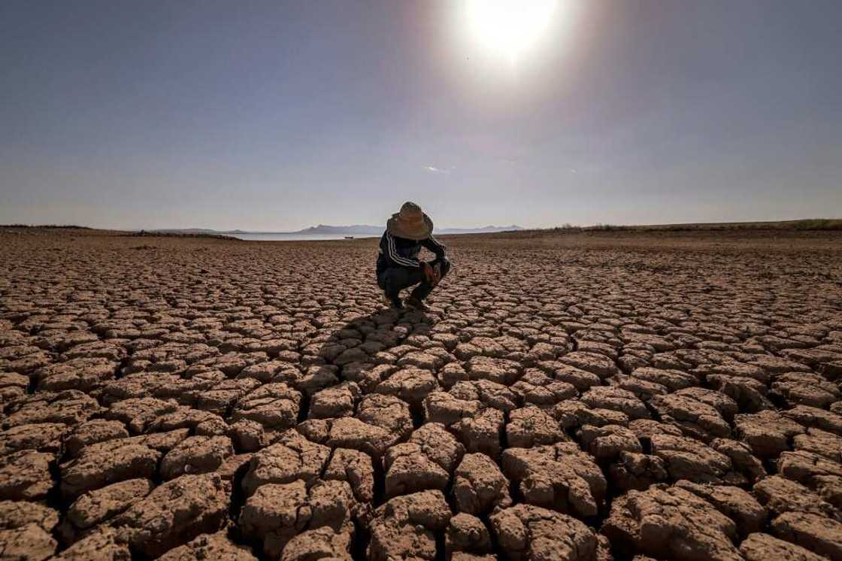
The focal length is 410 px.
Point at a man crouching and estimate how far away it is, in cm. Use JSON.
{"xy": [407, 258], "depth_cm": 365.6}
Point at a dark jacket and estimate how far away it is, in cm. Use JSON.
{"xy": [406, 252], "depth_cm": 371.7}
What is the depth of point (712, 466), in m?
1.707
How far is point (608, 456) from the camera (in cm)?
176.8
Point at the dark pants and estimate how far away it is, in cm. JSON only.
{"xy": [407, 280], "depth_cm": 370.6}
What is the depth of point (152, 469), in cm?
166.1
